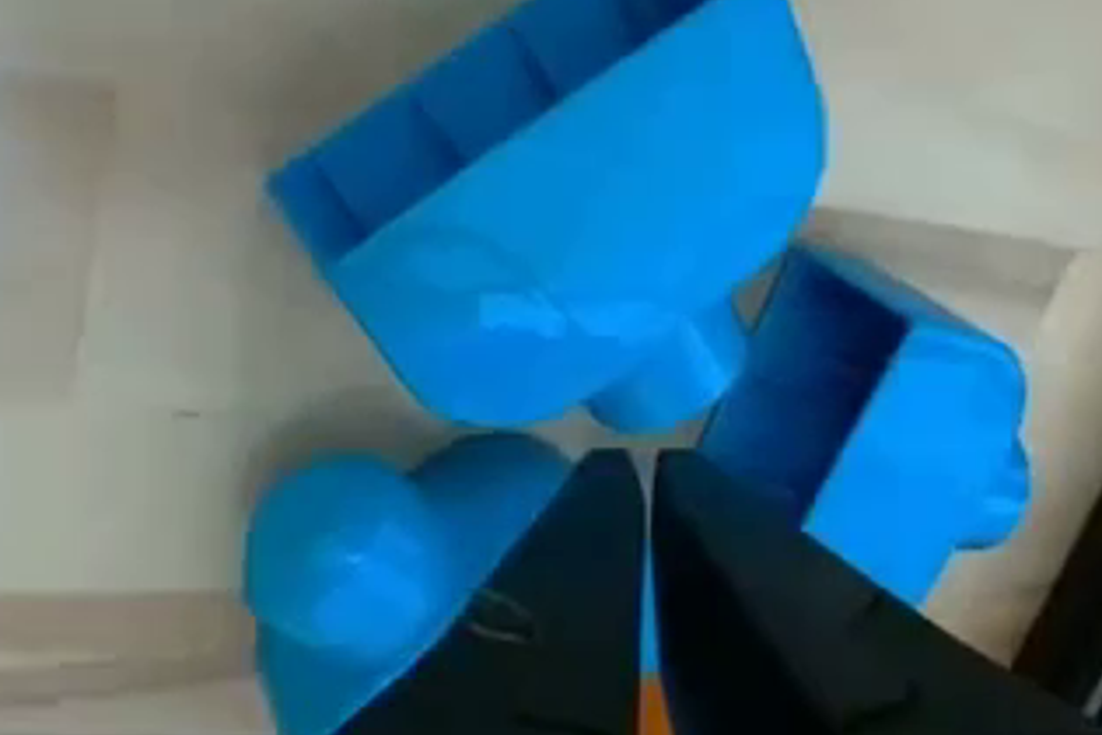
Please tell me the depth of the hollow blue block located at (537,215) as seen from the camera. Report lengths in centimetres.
13.4
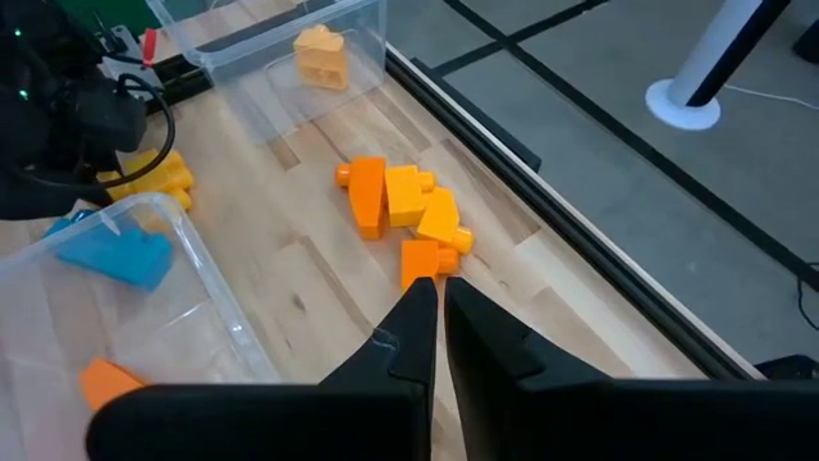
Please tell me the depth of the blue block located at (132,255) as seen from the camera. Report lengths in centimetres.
42.4
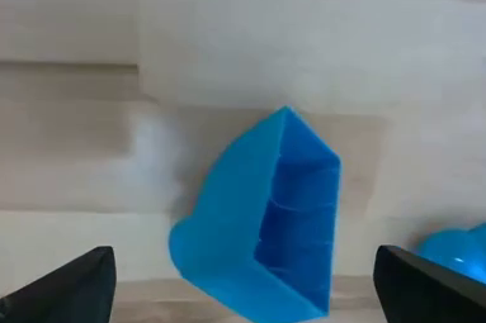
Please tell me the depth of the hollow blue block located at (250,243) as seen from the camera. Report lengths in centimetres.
11.6
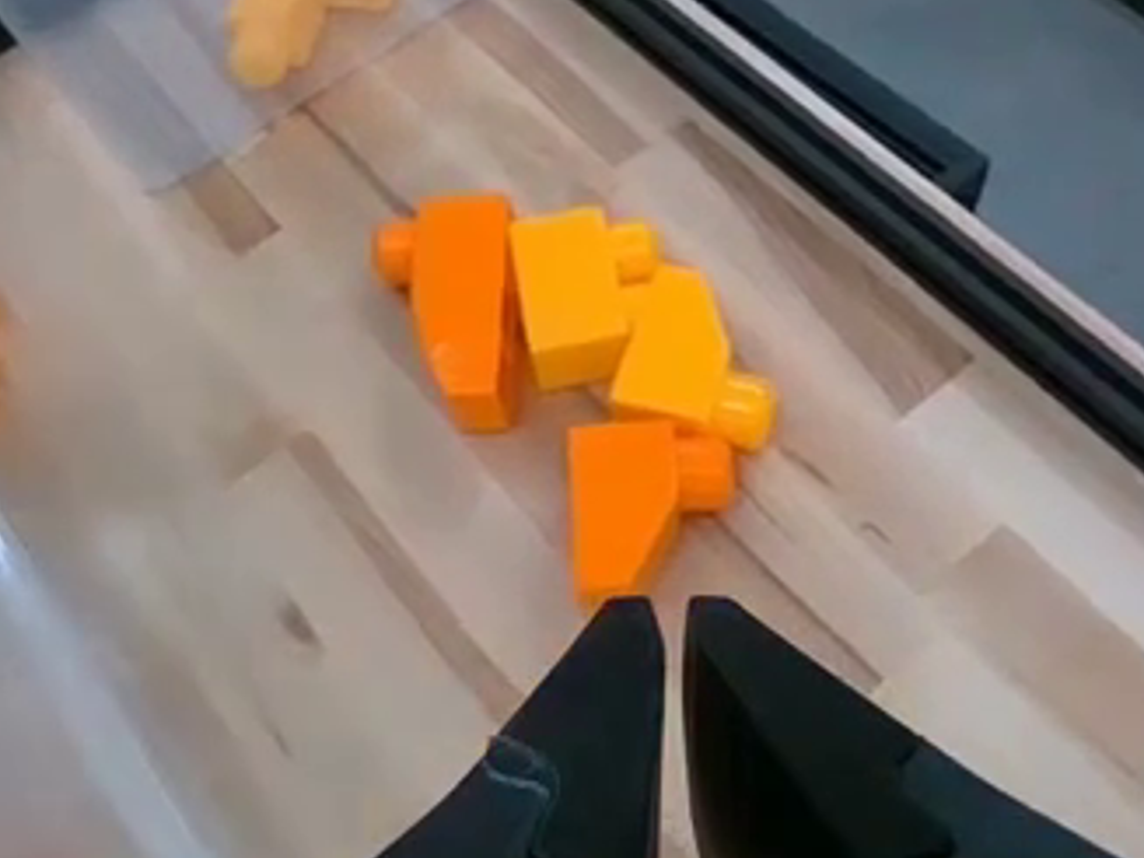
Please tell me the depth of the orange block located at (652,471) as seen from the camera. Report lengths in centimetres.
40.2
